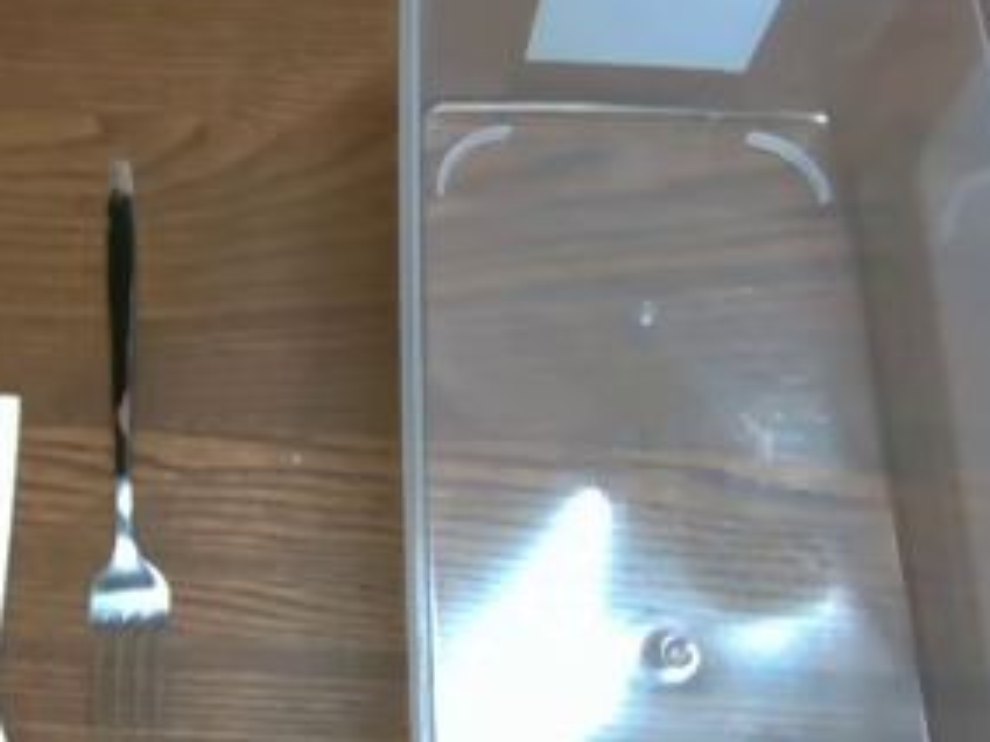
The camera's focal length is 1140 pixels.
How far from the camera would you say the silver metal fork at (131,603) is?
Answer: In this image, the depth of the silver metal fork at (131,603) is roughly 35.7 centimeters.
